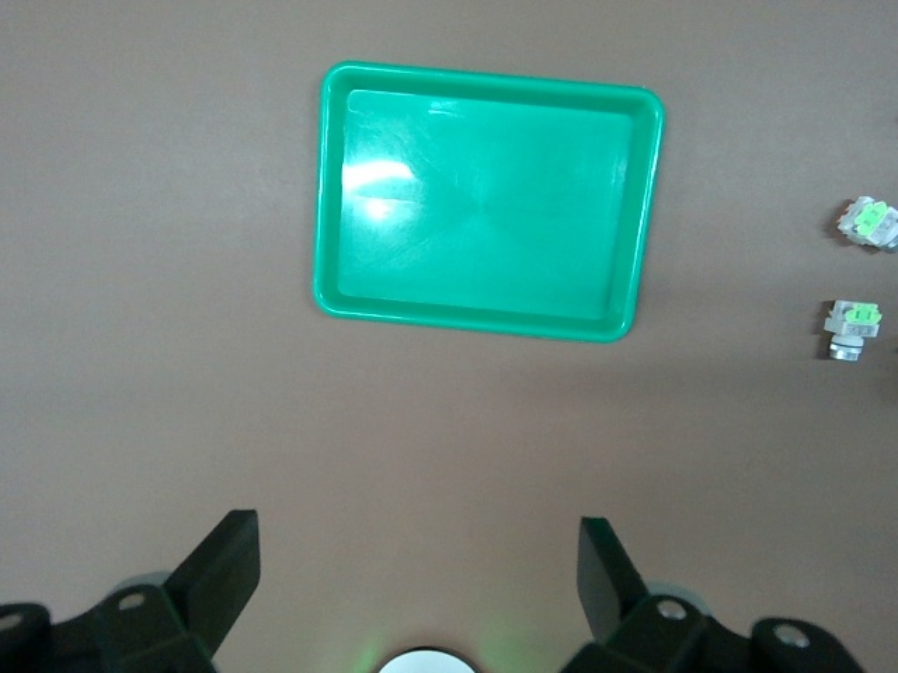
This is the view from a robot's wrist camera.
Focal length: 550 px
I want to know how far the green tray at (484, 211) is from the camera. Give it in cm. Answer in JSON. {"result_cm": 57.1}
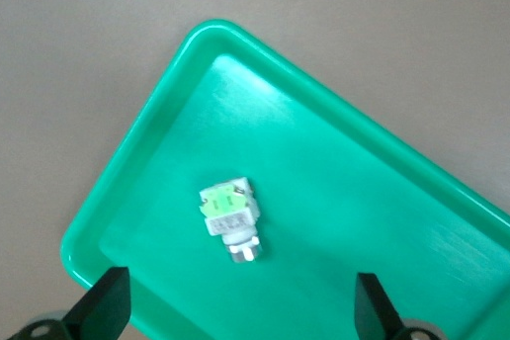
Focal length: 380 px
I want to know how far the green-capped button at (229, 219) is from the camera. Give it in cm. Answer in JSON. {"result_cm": 29.1}
